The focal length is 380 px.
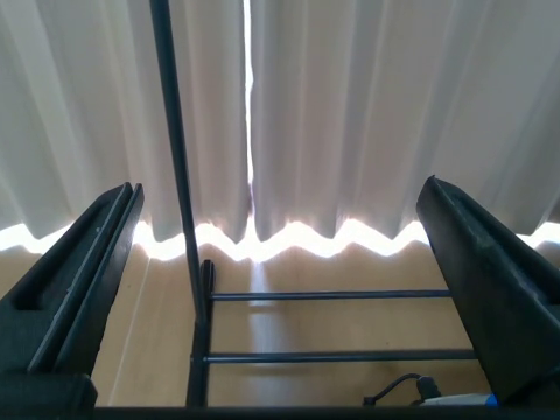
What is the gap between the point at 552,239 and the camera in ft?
3.504

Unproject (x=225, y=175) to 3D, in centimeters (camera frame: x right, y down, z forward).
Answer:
(-13.9, -8.7, 93.4)

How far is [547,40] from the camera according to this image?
77.0 cm

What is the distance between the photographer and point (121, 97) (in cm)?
79.9

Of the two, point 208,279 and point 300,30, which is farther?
point 208,279

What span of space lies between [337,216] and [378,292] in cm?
22.0

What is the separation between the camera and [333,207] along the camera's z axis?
99.8 cm

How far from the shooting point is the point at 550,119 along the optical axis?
0.880 m

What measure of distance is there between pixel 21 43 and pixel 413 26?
2.574ft

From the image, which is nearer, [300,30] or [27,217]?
[300,30]

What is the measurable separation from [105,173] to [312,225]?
21.89 inches

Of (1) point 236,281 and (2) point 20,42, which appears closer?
(2) point 20,42

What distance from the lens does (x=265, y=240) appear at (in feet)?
3.417

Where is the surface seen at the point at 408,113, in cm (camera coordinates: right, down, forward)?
(28.1, -21.3, 85.6)

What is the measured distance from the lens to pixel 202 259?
0.994 metres

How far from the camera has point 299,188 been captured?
0.981 m

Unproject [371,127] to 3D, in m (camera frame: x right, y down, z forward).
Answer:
(0.205, -0.189, 0.882)

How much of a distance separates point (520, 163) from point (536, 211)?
16.6 cm

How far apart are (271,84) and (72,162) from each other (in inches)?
20.71

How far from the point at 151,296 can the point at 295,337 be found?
0.356m

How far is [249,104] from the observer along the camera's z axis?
2.721 ft
